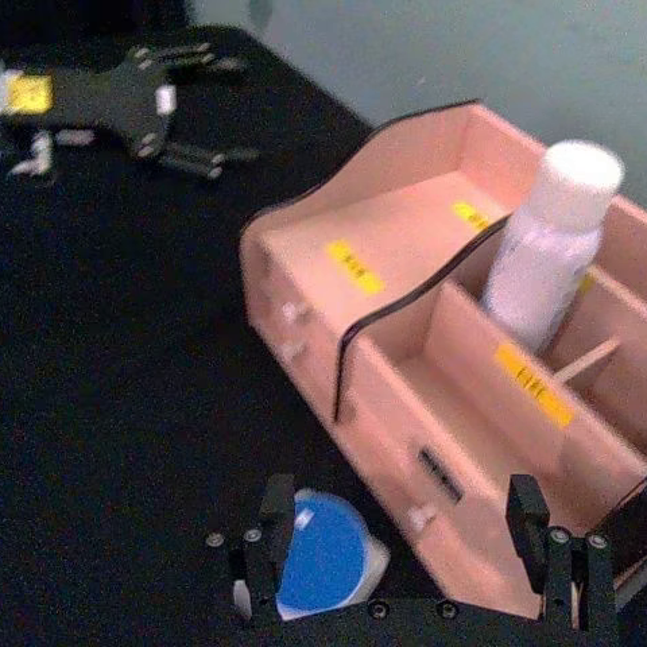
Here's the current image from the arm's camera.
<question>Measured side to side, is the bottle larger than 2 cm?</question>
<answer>Yes.</answer>
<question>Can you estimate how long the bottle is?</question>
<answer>Around 9.8 cm.</answer>
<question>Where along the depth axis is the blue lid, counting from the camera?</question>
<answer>Around 23.2 cm.</answer>
